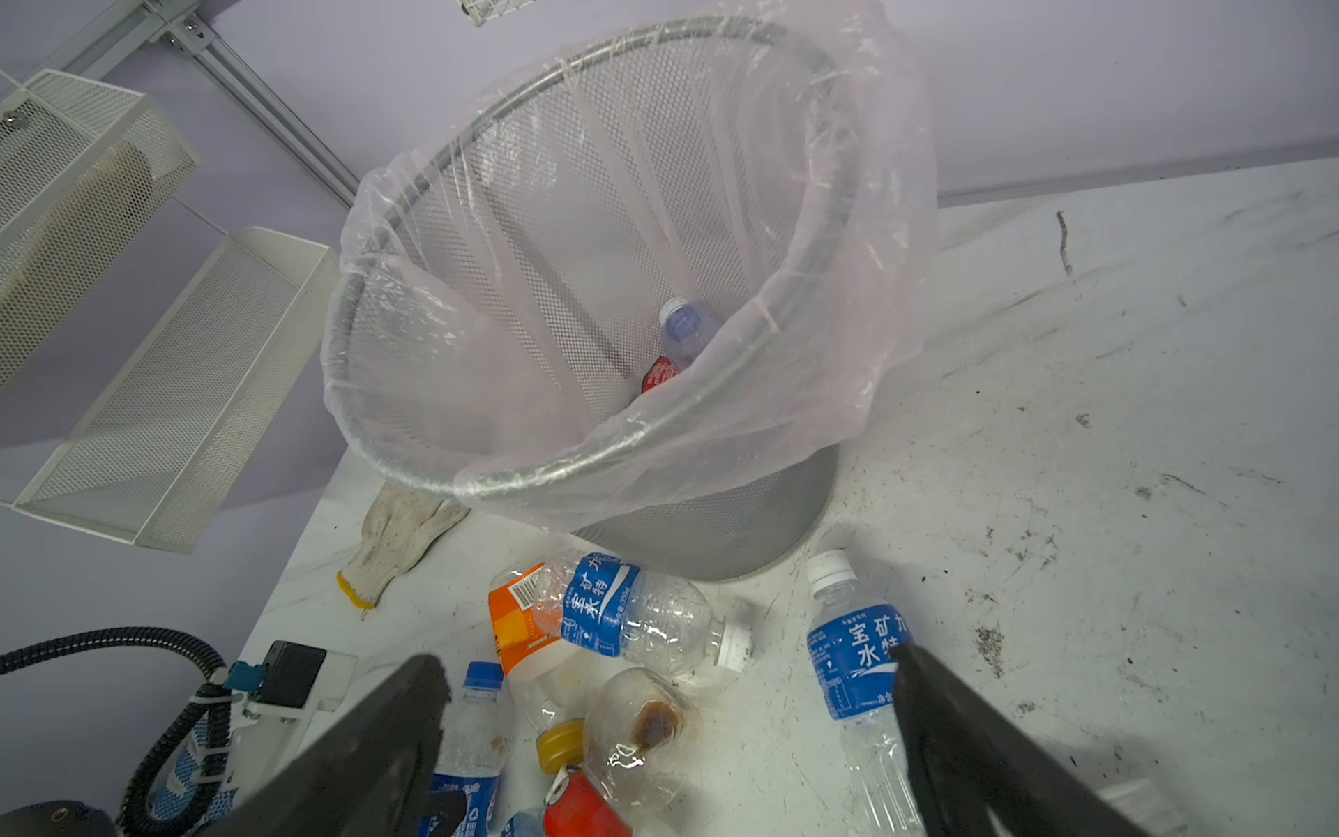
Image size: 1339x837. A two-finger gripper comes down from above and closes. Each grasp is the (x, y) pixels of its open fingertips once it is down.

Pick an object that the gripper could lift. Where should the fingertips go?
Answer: [[794, 656], [911, 668]]

